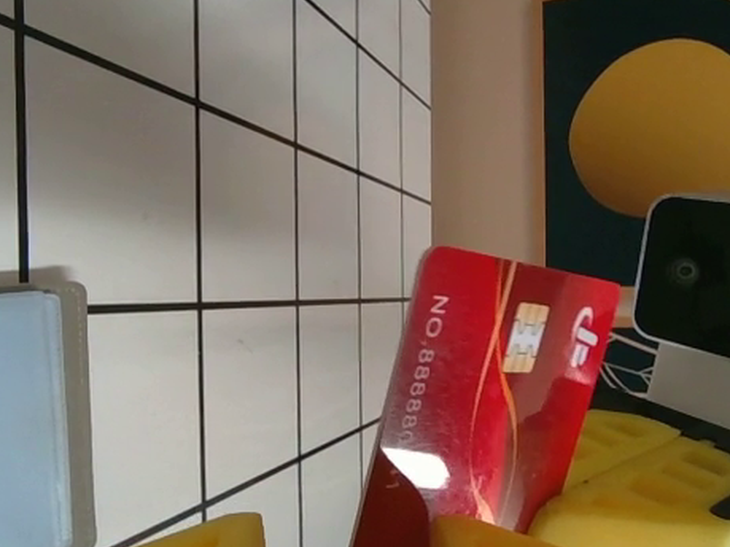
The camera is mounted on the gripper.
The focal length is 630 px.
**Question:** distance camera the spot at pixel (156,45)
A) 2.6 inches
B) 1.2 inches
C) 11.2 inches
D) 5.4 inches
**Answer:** C)

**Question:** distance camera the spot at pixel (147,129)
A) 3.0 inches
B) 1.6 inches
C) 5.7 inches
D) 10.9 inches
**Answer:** D)

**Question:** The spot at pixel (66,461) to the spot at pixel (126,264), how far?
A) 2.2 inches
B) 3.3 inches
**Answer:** B)

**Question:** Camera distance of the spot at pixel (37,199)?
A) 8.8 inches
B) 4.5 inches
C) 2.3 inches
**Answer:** A)

